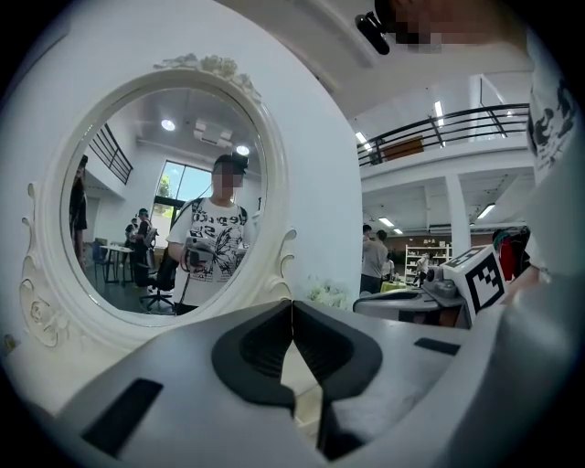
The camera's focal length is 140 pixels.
Tell me the distance between the camera and the surface at (321, 196). No need to be exact. -> It's about 48cm away.
How much greater is the camera distance to the surface at (297, 121) than to the surface at (218, 287)? No need to be exact. -> Something like 17cm.
In the actual world, the surface at (321, 196) is how far from the surface at (405, 138)? No need to be exact. -> Around 337cm, point to point.
Check whether the distance from the camera to the surface at (365, 192) is below 150cm. -> no
Can you tell how far the surface at (405, 138) is from the camera? No need to be exact. -> Looks like 208cm.
The surface at (365, 192) and the surface at (299, 285): distance? No need to be exact. -> ~286cm
